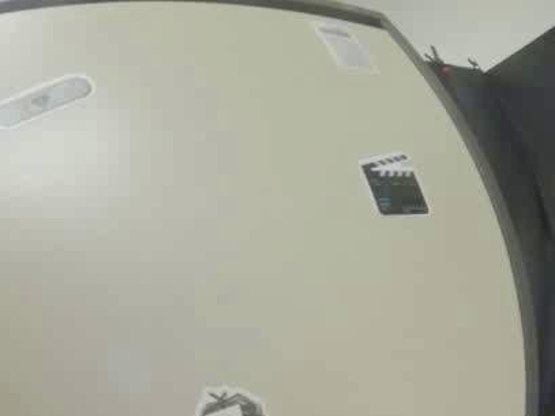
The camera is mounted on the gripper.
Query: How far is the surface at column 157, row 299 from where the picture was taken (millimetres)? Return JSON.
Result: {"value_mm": 185}
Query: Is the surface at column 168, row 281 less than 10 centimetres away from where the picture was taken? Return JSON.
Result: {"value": false}
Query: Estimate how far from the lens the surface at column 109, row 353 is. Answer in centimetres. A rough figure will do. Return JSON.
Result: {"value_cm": 17}
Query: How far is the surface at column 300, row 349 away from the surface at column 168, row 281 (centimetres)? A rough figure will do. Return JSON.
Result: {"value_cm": 7}
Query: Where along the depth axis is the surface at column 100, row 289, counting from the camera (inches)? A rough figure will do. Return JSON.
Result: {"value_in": 7}
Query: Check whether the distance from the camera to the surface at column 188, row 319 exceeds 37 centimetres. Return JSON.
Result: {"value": false}
